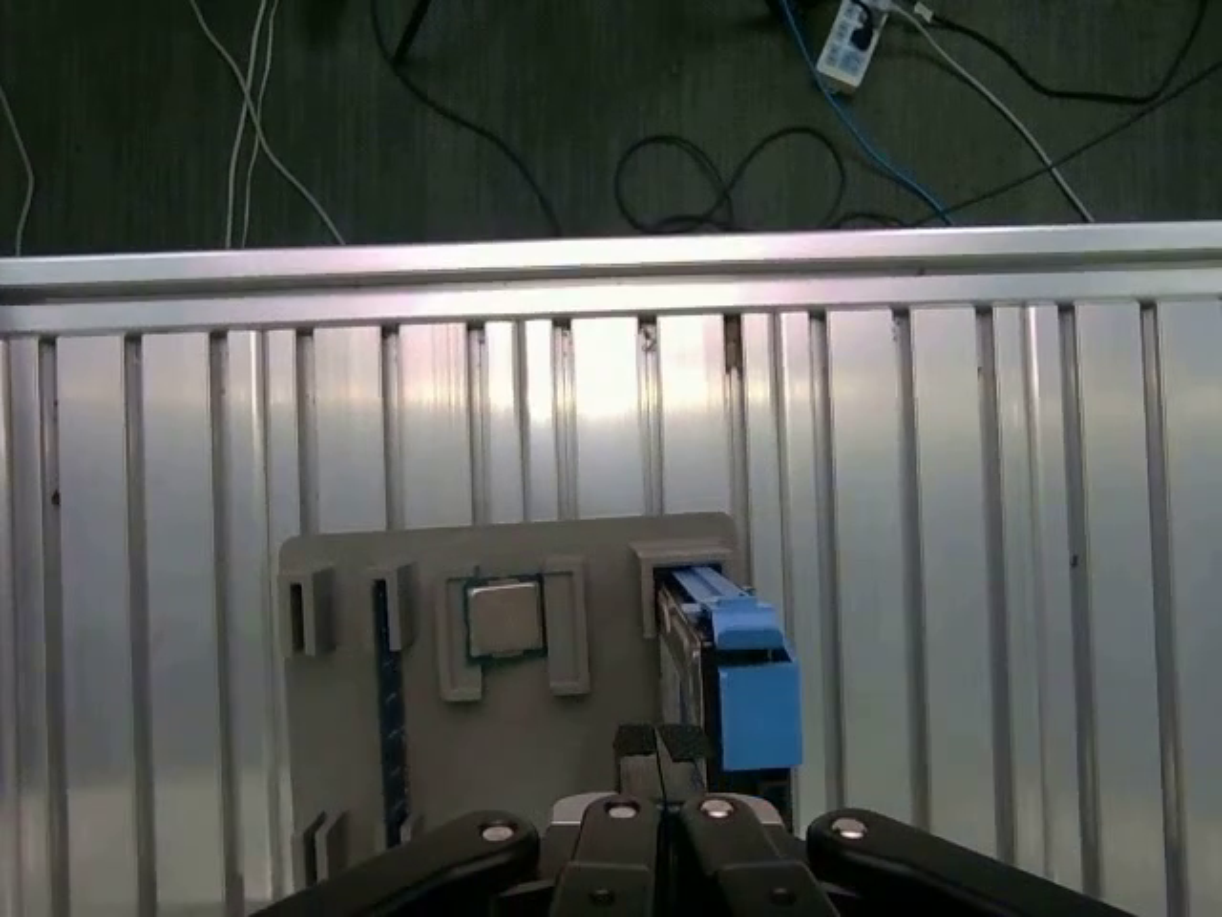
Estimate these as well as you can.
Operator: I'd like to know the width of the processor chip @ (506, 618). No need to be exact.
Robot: 3 centimeters
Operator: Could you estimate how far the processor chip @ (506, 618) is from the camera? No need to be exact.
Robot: 33 centimeters
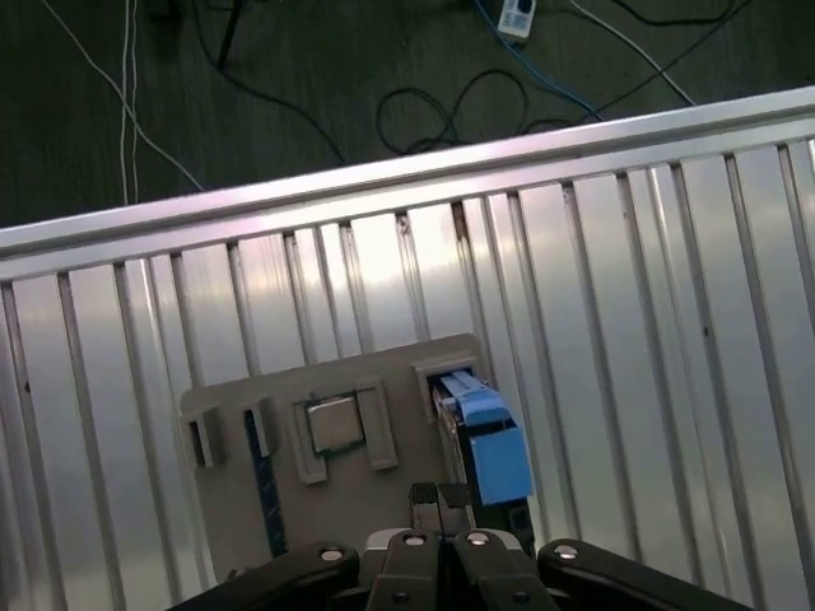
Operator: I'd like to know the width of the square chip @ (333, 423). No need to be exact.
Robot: 3 centimeters
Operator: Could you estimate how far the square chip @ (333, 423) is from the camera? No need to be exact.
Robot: 33 centimeters
